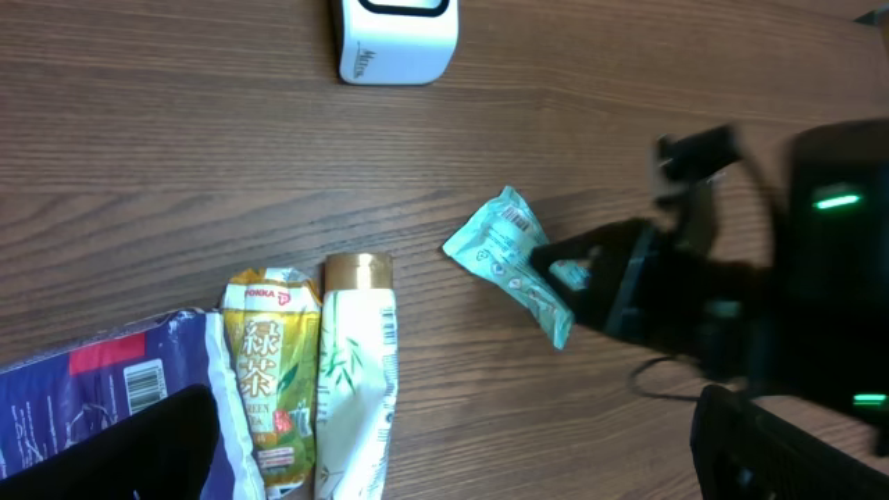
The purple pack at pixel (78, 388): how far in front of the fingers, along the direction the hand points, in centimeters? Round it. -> approximately 9 cm
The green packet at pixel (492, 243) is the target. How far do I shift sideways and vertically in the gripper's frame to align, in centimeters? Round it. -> right: 4 cm, down: 9 cm
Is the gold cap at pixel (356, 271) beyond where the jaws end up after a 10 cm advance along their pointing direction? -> yes
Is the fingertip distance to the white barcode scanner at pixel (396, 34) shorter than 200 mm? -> no
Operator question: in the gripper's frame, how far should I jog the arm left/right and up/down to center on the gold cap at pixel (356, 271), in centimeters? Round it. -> left: 6 cm, down: 7 cm
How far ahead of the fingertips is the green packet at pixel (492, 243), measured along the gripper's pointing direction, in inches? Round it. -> approximately 11 in
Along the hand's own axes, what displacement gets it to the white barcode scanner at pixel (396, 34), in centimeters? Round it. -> left: 4 cm, up: 7 cm, forward: 29 cm
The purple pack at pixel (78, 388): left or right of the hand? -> left
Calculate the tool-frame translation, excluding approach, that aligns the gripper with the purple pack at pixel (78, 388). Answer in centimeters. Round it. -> left: 18 cm, down: 8 cm
